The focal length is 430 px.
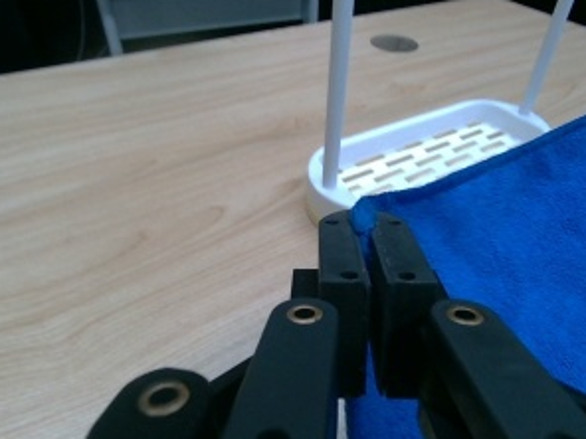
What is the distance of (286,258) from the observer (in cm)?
21.6

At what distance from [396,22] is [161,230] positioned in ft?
1.293

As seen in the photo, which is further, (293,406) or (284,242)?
(284,242)

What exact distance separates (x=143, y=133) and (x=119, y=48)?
1.330 meters

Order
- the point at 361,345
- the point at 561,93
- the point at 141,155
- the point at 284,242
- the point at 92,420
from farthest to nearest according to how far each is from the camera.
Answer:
the point at 561,93 → the point at 141,155 → the point at 284,242 → the point at 92,420 → the point at 361,345

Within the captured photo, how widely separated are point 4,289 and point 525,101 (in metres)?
0.308

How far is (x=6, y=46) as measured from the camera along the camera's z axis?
1.277 m

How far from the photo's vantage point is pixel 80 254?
8.49 inches

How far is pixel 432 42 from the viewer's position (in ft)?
1.460

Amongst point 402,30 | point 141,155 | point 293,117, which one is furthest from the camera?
point 402,30

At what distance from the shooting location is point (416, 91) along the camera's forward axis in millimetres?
356

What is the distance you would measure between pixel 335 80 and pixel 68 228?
0.514 ft

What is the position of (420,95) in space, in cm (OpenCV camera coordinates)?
(10.6, -10.3, 35.2)

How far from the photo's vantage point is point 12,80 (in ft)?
1.159

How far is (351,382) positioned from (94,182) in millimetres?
225

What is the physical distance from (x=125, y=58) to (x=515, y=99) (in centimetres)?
34.0

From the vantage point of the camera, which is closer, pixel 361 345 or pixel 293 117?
pixel 361 345

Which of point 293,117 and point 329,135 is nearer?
point 329,135

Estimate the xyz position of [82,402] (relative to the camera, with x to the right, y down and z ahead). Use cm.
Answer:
(-7.7, 6.8, 16.1)

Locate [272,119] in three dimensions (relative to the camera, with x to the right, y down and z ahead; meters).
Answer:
(-0.015, -0.073, 0.318)

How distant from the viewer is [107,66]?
0.378m

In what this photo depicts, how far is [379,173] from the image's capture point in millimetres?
249

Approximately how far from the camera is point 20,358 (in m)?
0.174
